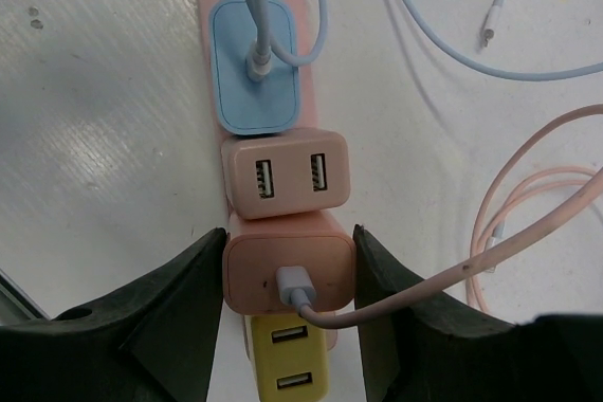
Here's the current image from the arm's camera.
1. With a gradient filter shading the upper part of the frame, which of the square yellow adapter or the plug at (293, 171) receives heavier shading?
the plug
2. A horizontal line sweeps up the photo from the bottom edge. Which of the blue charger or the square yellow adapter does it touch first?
the square yellow adapter
